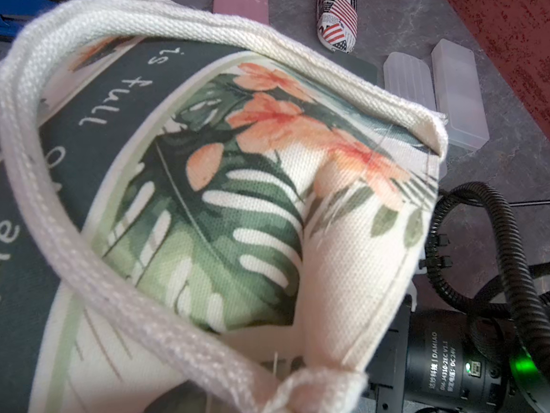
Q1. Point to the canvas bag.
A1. (194, 226)

